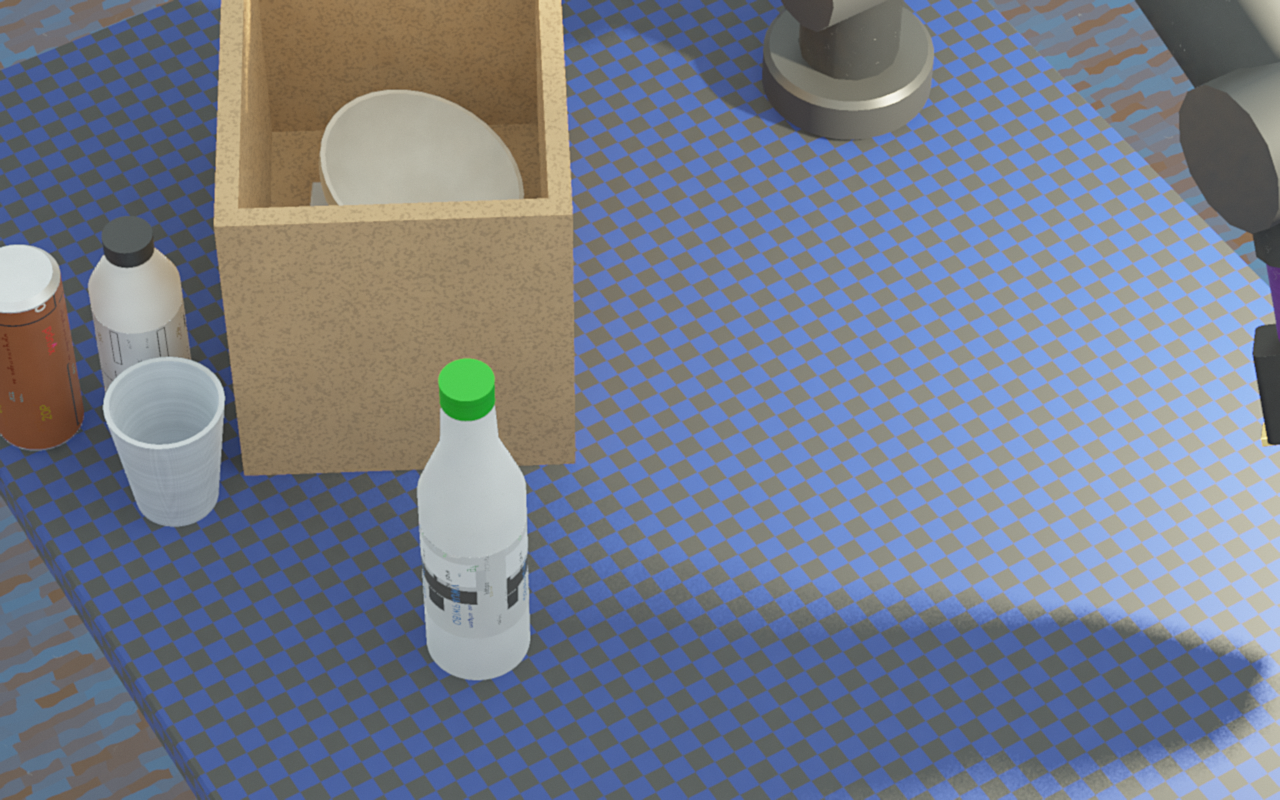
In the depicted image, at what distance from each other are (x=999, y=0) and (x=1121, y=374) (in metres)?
1.454

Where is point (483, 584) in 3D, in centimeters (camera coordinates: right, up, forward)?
(-8.7, -10.3, 201.3)

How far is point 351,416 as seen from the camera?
7.026 ft

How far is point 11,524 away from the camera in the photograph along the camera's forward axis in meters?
3.192

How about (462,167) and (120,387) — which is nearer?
(120,387)

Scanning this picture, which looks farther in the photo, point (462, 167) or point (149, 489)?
point (462, 167)

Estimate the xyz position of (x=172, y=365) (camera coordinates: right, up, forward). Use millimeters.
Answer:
(-275, 20, 2127)

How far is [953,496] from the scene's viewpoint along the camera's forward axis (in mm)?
2171

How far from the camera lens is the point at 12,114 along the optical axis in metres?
2.375

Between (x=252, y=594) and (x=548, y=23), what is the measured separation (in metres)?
0.378

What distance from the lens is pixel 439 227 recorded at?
2021 millimetres

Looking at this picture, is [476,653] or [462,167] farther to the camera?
[462,167]

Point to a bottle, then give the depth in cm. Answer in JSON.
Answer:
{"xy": [473, 534], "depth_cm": 197.8}

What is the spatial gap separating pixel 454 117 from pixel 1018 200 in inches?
14.46

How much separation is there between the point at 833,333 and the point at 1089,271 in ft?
0.567

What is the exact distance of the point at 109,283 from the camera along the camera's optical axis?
2.125 m

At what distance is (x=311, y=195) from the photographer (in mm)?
2300

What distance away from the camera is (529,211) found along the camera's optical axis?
2020mm
